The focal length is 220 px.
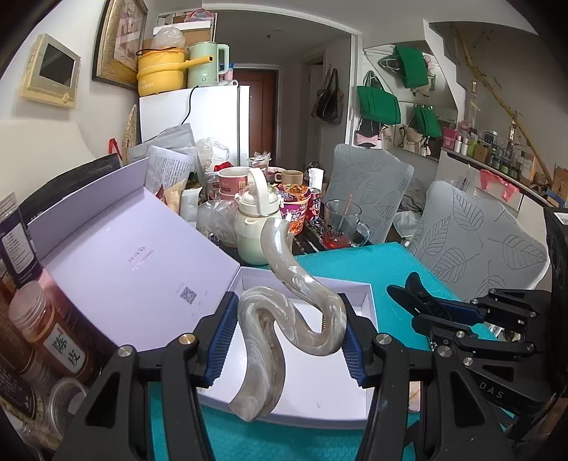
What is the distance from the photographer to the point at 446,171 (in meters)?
1.266

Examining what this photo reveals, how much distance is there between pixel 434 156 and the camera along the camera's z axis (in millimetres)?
1970

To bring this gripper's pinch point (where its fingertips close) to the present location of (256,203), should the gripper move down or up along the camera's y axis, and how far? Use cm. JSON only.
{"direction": "up", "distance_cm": 10.1}

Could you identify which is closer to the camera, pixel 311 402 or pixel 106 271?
pixel 106 271

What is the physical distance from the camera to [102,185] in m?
0.204

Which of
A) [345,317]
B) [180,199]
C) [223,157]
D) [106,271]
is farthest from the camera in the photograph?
[223,157]

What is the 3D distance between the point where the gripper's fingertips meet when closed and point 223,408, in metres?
0.192

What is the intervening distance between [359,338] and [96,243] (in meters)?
0.295

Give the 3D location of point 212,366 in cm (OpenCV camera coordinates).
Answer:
(-2.6, 4.7, 6.8)

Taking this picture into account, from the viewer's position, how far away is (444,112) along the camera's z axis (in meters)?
1.586

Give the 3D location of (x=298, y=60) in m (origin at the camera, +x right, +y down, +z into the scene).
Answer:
(0.230, -2.706, 2.453)

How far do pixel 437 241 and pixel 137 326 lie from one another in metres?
0.688

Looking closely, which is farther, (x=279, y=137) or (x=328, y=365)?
(x=279, y=137)

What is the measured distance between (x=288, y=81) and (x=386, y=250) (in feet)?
11.519

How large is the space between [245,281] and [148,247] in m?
0.175

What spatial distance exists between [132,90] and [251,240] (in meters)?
0.991

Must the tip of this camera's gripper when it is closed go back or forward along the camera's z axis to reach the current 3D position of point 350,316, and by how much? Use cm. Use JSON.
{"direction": "back", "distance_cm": 3.9}

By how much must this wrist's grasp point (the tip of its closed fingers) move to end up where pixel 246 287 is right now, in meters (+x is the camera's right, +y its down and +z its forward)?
(-0.064, 0.049, 0.246)

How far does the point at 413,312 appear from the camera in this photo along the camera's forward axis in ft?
0.493

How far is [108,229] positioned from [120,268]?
0.063 metres

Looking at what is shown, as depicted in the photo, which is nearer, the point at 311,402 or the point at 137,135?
the point at 311,402

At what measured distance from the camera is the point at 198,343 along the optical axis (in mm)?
73

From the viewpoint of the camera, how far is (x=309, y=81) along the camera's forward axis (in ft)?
8.165

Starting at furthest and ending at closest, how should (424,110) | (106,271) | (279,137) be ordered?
(279,137) > (424,110) > (106,271)

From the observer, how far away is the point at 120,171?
231mm

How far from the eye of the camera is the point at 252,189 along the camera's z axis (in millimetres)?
385

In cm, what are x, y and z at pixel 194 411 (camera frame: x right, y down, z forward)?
(-2.5, 4.8, 4.3)
